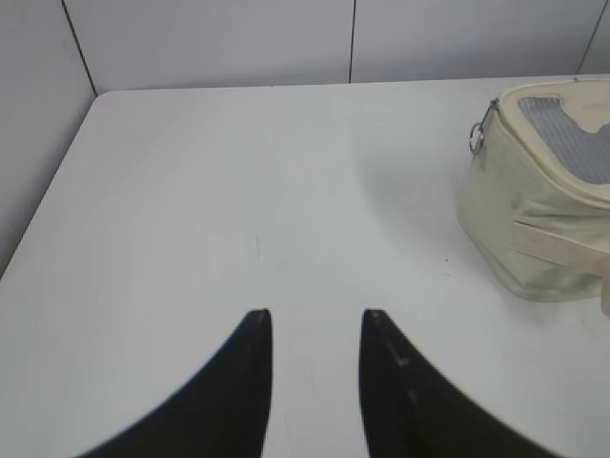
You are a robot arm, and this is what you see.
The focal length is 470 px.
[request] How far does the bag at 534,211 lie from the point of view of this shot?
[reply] 15.2 inches.
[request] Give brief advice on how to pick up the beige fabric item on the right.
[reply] Grip a fold of fabric gently.
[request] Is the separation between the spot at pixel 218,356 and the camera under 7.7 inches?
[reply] Yes.
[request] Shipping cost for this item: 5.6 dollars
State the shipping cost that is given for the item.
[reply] The shipping cost is 5.6 dollars.
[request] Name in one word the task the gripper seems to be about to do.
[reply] Grasping
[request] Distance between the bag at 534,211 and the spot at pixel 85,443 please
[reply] 15.5 inches.
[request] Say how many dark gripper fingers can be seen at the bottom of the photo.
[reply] There are two dark gripper fingers.
